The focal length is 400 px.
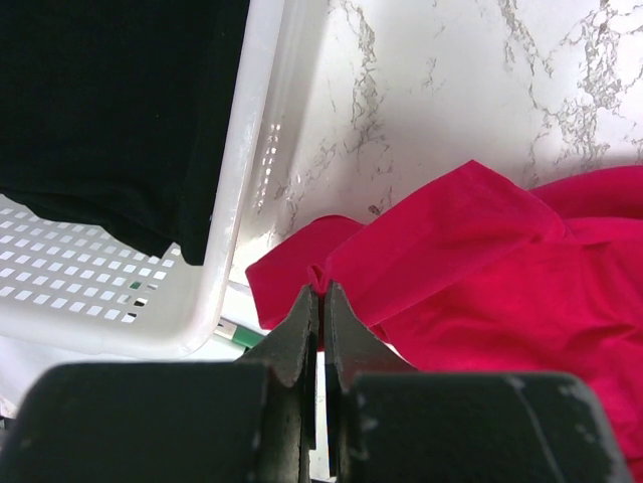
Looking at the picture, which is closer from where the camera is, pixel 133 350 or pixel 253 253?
pixel 133 350

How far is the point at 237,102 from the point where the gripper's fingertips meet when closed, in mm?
96

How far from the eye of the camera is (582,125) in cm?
27.7

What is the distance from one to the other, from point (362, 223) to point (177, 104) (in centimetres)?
15.3

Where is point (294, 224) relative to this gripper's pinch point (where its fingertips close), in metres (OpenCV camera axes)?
(-0.023, -0.033, 0.156)

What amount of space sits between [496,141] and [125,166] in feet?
0.850

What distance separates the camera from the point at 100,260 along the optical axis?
0.868 feet

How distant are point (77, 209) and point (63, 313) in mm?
77

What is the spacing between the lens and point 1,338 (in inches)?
13.33

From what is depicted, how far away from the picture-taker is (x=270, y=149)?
0.286 m

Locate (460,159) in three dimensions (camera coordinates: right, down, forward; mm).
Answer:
(97, -61, 286)

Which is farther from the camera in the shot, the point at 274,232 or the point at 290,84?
the point at 274,232

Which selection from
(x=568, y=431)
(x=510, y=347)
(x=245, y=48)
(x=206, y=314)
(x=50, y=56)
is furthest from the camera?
(x=510, y=347)

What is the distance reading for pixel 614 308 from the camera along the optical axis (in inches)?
12.94

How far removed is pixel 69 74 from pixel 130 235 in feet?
0.355

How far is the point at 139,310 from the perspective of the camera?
0.774 ft

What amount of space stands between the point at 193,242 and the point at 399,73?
0.176 meters

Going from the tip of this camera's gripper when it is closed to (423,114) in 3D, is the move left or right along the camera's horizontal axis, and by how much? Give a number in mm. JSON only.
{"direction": "right", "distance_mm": 69}

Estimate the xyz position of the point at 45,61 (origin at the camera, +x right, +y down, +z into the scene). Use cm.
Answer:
(-17.8, -11.4, 24.6)

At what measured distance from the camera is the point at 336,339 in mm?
91

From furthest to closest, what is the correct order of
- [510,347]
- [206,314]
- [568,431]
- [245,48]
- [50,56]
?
[510,347] > [50,56] > [206,314] > [245,48] > [568,431]

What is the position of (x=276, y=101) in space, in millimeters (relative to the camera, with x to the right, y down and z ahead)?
(-35, -100, 276)

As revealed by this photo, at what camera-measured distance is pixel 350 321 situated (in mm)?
103

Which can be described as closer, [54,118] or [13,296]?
[13,296]

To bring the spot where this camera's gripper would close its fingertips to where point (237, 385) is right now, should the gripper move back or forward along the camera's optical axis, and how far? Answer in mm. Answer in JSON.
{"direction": "back", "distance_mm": 116}

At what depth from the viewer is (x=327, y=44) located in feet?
0.865

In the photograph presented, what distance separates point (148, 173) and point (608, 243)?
354mm
